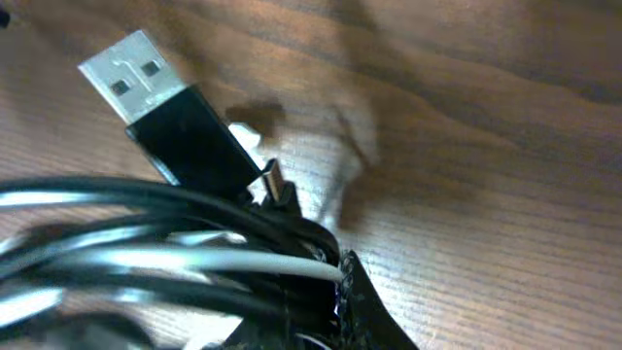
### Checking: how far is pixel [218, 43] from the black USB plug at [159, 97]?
The vector from pixel [218, 43] to the black USB plug at [159, 97] has a length of 3.7 cm.

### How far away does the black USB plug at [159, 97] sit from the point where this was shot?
The camera depth at the black USB plug at [159, 97] is 10.1 cm.

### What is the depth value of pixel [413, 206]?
The z-distance from the camera to pixel [413, 206] is 11.6 cm.

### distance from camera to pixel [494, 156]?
Pixel [494, 156] sits 10.8 cm from the camera.

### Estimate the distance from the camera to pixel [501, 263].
Measured from the camera, pixel [501, 263] is 11.2 cm away.

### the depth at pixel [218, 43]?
The camera sees pixel [218, 43] at a depth of 12.4 cm.

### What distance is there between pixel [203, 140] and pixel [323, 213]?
Measured point to point, pixel [203, 140] and pixel [323, 213] are 5.3 cm apart.

